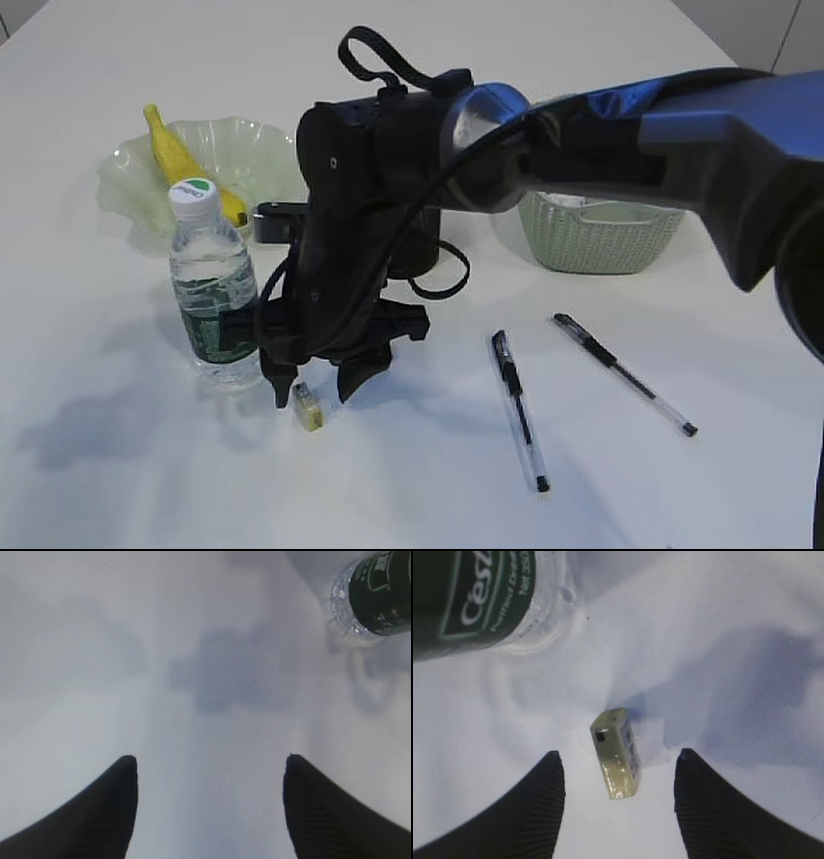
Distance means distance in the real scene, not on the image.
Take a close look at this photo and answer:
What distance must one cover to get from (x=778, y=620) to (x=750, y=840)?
87 millimetres

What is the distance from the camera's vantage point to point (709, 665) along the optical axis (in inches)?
5.15

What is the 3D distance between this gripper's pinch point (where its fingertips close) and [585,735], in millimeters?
35

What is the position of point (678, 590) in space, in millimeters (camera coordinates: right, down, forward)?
(23, -41, 126)

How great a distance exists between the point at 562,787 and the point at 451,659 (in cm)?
9.3

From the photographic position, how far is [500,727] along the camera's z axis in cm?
16.3

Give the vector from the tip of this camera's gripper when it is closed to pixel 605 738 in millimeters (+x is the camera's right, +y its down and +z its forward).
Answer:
(-4, -7, 4)

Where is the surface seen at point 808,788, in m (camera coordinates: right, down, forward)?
(0.080, 0.040, 0.135)

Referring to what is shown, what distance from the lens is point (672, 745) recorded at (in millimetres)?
144

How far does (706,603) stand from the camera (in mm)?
125

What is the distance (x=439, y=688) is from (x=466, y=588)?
0.11m

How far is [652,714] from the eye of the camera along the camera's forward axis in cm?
14.2

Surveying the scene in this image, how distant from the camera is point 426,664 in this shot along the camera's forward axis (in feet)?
0.54

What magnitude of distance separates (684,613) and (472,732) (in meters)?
0.12

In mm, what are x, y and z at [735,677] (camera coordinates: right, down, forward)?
(47, -6, 130)

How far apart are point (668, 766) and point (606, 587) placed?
0.08 metres

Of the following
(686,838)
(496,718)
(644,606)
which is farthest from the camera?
(496,718)

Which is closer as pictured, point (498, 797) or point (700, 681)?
point (700, 681)

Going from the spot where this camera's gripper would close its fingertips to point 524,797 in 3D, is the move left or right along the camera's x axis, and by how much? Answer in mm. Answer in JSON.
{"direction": "left", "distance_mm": 24}

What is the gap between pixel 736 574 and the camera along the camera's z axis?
12.0cm

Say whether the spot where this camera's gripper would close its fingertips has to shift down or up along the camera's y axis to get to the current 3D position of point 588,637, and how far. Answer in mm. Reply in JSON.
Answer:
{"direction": "up", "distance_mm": 50}

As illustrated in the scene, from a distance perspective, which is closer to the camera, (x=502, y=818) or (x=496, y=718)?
(x=502, y=818)

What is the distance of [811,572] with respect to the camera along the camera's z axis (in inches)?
4.50

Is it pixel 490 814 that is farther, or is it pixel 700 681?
pixel 700 681

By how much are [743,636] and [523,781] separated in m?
0.10

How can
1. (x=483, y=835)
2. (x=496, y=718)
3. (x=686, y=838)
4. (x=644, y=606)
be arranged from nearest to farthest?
(x=483, y=835) → (x=686, y=838) → (x=644, y=606) → (x=496, y=718)

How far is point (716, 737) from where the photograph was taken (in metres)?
0.14
